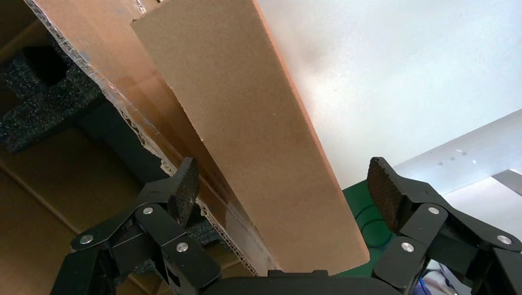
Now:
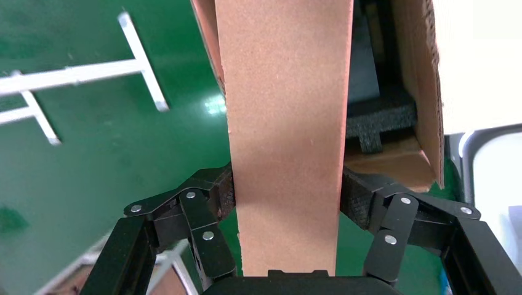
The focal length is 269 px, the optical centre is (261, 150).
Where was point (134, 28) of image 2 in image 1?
out of view
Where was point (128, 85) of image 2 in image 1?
out of view
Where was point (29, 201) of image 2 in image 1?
out of view
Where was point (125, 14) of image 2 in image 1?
out of view
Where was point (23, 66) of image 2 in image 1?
out of view
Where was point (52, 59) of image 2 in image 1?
out of view
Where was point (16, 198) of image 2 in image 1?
out of view
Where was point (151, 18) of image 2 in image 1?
out of view
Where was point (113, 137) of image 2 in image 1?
out of view
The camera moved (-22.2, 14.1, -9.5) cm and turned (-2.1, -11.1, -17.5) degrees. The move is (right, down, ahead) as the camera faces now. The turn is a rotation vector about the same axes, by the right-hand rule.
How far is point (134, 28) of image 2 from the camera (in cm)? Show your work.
Same point in image 1: out of view, so can't triangulate
Depth by eye ≈ 130.7 cm
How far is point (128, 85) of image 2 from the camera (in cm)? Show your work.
Same point in image 1: out of view, so can't triangulate
Depth by eye ≈ 150.0 cm
